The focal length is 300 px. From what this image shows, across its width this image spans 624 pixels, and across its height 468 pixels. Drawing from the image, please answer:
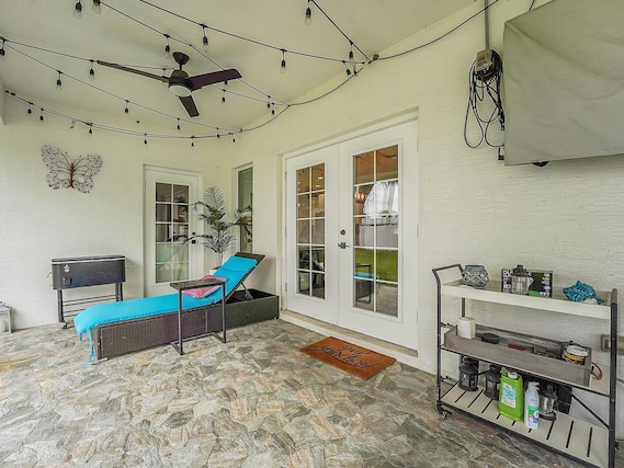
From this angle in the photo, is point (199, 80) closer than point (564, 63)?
No

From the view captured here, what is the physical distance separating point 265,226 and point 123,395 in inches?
104

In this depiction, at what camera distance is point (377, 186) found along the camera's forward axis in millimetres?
3067

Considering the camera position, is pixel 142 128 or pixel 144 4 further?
pixel 142 128

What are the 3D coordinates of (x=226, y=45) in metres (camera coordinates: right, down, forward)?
(-0.78, -1.71, 2.68)

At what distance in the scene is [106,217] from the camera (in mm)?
4148

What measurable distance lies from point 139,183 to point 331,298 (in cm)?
331

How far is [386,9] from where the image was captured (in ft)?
7.60

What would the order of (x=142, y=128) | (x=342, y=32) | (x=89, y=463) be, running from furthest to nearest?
1. (x=142, y=128)
2. (x=342, y=32)
3. (x=89, y=463)

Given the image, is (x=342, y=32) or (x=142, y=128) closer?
(x=342, y=32)

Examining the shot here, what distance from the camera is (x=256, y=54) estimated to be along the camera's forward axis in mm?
2836

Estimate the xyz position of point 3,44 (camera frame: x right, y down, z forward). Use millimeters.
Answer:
(-2684, -1651, 2524)

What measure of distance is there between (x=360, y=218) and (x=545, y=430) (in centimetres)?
214

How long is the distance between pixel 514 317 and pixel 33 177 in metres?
5.30

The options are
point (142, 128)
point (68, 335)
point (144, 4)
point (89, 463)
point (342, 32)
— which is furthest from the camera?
point (142, 128)

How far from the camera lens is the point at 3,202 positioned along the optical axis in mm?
3487

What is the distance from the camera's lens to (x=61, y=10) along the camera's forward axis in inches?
86.2

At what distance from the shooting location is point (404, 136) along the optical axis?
2843 millimetres

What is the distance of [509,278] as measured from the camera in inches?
71.1

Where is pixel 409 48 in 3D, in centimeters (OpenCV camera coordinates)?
(86, -164, 265)

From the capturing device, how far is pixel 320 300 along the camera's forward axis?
12.0ft

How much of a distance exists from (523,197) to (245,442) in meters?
2.34

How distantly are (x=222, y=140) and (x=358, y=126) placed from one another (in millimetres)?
2917
